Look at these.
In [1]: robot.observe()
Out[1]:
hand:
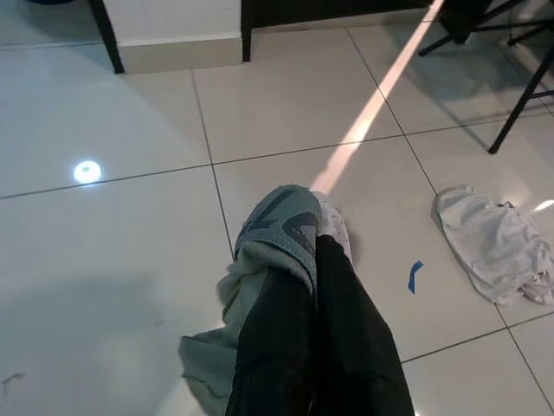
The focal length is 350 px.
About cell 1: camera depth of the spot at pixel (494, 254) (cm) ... 86.4
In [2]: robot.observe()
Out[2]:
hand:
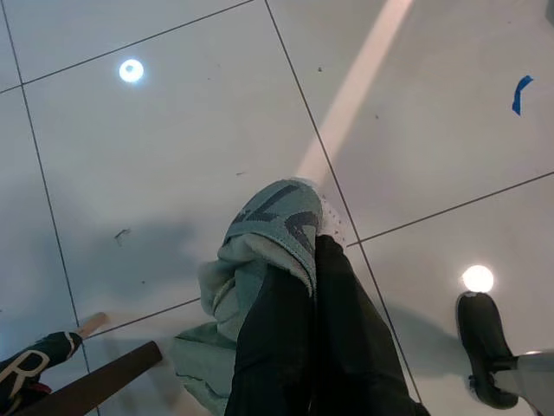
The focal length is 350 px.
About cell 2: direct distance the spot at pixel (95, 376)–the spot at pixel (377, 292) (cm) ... 46.9
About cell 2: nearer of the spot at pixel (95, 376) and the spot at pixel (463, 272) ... spot at pixel (95, 376)
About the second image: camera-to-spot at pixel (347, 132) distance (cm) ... 70.9
